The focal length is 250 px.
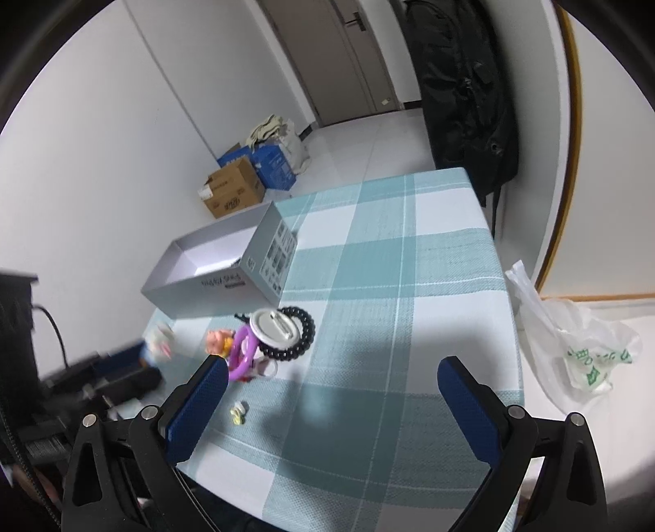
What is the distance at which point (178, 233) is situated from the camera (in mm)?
1010

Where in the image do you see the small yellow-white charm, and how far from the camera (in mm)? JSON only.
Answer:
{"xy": [238, 411], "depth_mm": 166}

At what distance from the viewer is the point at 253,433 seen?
15.6cm

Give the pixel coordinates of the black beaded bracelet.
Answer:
(301, 334)

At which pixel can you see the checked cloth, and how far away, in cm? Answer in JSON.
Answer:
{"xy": [392, 286], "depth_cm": 19.9}

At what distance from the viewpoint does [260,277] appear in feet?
0.698

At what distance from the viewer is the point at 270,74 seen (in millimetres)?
1556

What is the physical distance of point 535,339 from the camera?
0.395 meters

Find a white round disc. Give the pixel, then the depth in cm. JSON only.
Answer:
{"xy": [273, 324], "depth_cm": 19.3}

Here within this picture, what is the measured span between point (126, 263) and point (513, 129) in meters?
1.258

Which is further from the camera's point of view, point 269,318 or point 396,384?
point 269,318

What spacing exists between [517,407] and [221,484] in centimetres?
19.6

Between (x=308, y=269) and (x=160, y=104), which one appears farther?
(x=160, y=104)

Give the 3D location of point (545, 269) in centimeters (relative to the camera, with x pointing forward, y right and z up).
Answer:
(32.9, 37.1, 2.6)

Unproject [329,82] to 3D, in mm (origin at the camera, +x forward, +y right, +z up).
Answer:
(1802, -47, 1889)

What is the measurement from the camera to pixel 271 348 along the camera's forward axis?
186mm

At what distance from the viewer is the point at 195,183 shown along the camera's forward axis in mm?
1076

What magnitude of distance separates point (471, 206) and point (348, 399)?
0.214 metres

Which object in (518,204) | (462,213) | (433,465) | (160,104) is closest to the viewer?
(433,465)

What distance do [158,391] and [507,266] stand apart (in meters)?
0.682

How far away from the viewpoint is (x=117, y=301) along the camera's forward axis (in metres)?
0.726
